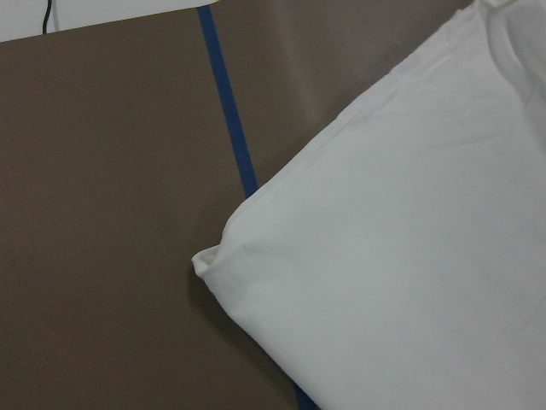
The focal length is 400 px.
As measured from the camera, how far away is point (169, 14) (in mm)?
312

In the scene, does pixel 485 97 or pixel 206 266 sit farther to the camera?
pixel 485 97

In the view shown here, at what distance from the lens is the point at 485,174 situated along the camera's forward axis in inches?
11.20

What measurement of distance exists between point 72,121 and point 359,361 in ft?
0.833

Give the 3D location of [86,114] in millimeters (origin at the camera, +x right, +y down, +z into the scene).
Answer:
(-134, -66, 285)

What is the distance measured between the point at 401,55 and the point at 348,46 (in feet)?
0.139

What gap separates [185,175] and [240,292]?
0.293ft

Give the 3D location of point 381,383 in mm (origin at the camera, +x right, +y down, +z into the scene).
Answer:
(66, 107, 242)

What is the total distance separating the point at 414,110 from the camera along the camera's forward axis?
0.976 feet

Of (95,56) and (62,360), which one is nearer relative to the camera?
(62,360)

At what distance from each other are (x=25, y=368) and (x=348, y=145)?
25.2cm

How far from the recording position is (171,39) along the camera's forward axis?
30.6 centimetres

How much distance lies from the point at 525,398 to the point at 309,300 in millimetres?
145

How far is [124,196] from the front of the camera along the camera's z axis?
0.882 feet

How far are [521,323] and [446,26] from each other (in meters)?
0.231

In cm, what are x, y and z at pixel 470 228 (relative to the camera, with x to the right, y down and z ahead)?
(13.5, 1.4, 27.2)

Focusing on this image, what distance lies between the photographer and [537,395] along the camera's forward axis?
9.56 inches

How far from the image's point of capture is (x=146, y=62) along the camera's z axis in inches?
11.77

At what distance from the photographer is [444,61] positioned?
0.311 metres

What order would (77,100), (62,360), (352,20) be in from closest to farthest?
1. (62,360)
2. (77,100)
3. (352,20)

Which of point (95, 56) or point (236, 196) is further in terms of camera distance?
point (95, 56)

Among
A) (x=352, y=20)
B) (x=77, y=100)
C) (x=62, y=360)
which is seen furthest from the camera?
(x=352, y=20)

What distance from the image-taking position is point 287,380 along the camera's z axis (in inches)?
9.48
